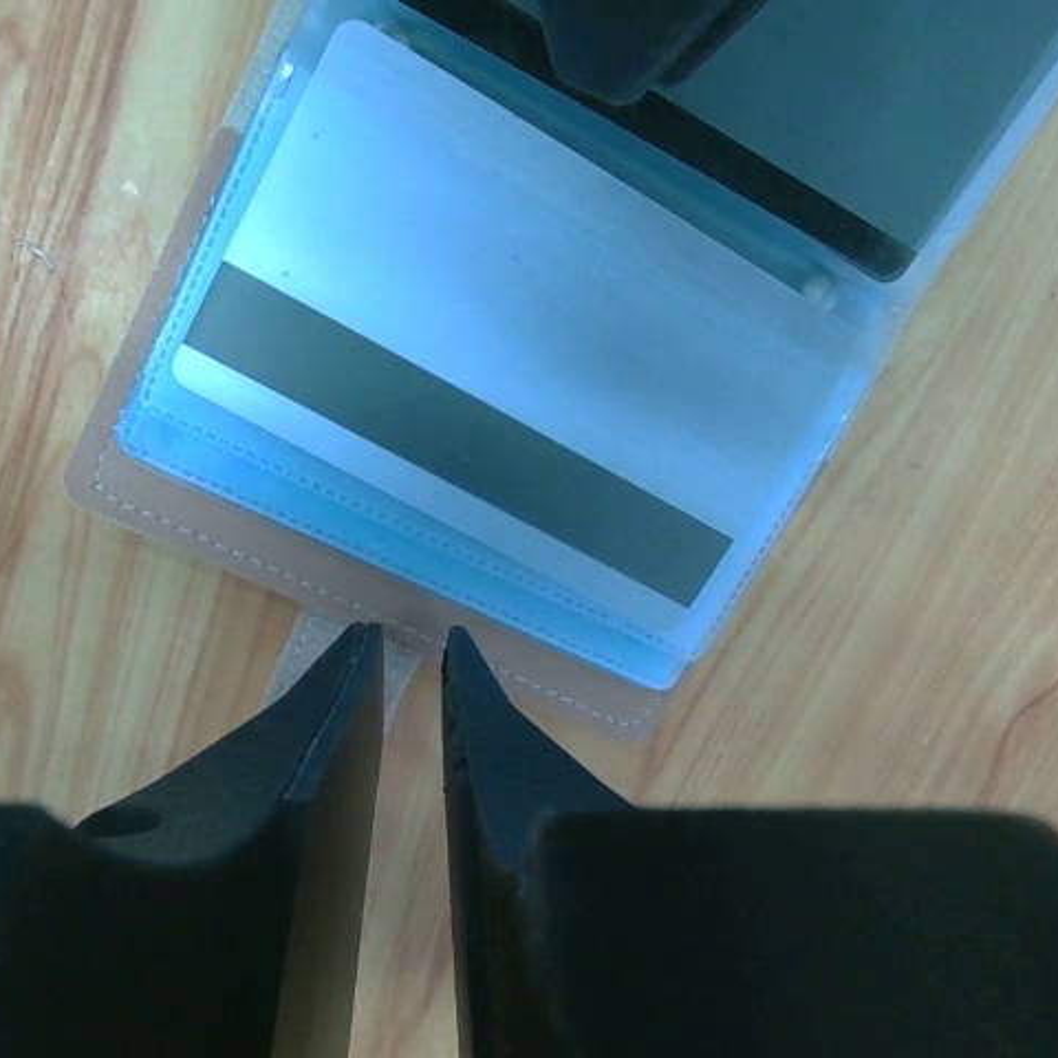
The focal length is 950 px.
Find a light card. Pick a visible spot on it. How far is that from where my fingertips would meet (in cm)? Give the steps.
Where the fingertips would meet: pixel (405, 648), depth ~ 14.9 cm
Light card: pixel (510, 285), depth ~ 13.0 cm
Ahead = object depth - fingertip depth = 13.0 - 14.9 = -1.9 cm
Right of the fingertips ~ 1.5 cm
Down from the fingertips ~ -5.2 cm
Straight-line distance = sqrt(ahead**2 + right**2 + down**2) = sqrt((-1.9)**2 + 1.5**2 + (-5.2)**2) = 5.7 cm
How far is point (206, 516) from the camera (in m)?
0.15
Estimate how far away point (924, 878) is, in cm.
3.2
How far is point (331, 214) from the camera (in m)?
0.13
